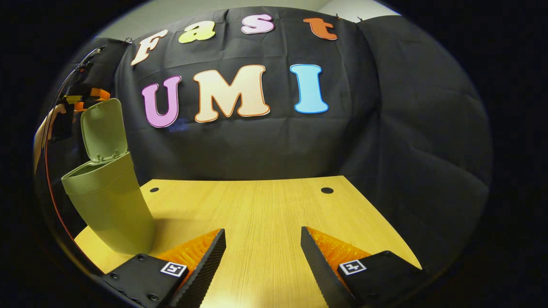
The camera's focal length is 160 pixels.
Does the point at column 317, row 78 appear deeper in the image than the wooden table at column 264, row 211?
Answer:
Yes
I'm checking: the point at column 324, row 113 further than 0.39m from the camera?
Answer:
Yes
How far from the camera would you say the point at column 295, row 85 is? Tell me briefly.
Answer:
Maybe 0.688m.
